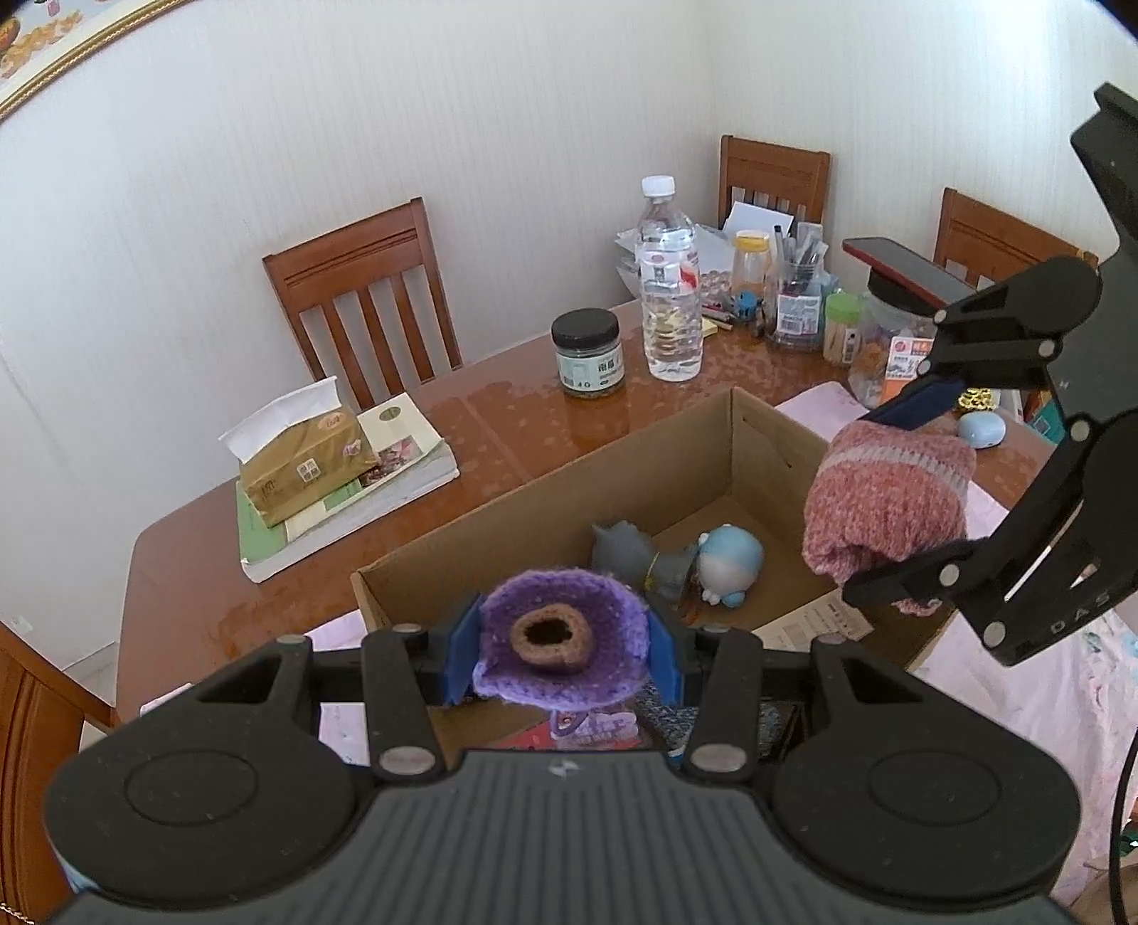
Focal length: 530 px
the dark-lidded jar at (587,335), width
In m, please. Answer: 0.067 metres
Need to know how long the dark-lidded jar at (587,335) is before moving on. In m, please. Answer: 0.097 metres
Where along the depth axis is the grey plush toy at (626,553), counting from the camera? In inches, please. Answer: 13.5 inches
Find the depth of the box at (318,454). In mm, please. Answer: 451 millimetres
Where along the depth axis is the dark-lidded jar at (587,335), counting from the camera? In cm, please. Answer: 51.5 centimetres
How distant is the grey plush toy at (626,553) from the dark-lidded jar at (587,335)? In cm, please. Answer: 25.8 centimetres
